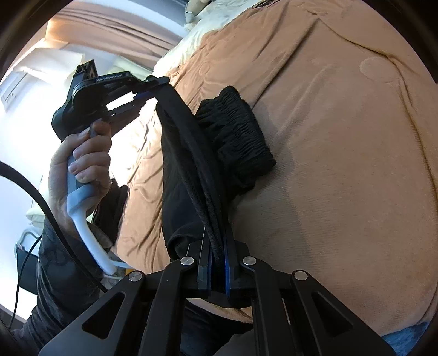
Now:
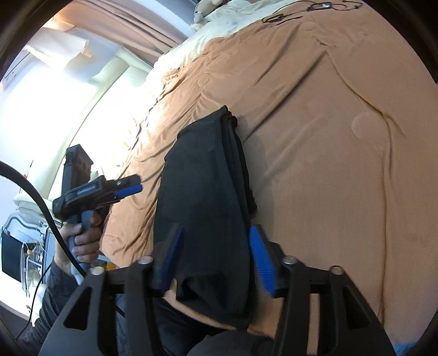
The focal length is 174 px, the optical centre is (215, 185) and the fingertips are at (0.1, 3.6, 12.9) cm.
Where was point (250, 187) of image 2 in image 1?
[268, 146]
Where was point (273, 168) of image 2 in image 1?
[289, 121]
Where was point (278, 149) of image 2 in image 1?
[291, 103]
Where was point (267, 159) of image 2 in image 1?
[281, 115]
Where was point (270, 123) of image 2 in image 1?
[278, 83]
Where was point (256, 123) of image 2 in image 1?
[262, 87]
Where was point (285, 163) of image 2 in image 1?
[302, 114]
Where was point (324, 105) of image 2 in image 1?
[328, 58]
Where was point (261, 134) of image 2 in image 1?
[270, 95]
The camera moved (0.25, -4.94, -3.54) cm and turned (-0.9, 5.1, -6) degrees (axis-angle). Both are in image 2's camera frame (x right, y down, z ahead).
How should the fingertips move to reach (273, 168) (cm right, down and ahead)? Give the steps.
Same point in image 1: (289, 121)
Lens distortion: too large to triangulate
Depth ≈ 23.4 cm
Right of the camera ≈ 8.2 cm
Down from the camera ≈ -2.4 cm
Offset = (right, down, depth) - fingertips = (8.2, -2.4, 23.4) - (0.1, 3.6, 12.9) = (8.1, -6.0, 10.5) cm
Between the fingers? no
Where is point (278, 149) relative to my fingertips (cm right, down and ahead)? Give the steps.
Same point in image 1: (291, 103)
Lens distortion: too large to triangulate
Depth ≈ 23.9 cm
Right of the camera ≈ 9.2 cm
Down from the camera ≈ -5.3 cm
Offset = (right, down, depth) - fingertips = (9.2, -5.3, 23.9) - (0.1, 3.6, 12.9) = (9.1, -8.9, 11.0) cm
Between the fingers? no
